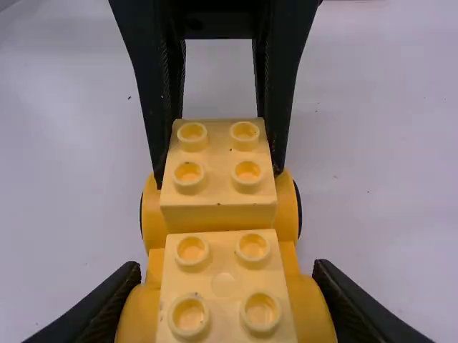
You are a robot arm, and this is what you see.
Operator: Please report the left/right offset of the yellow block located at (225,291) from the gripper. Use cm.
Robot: left by 0.2 cm
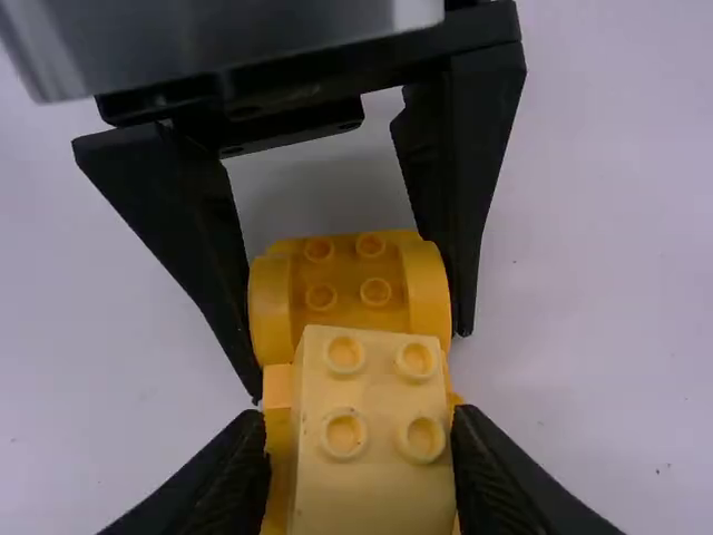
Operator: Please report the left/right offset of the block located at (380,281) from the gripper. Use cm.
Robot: right by 0.5 cm
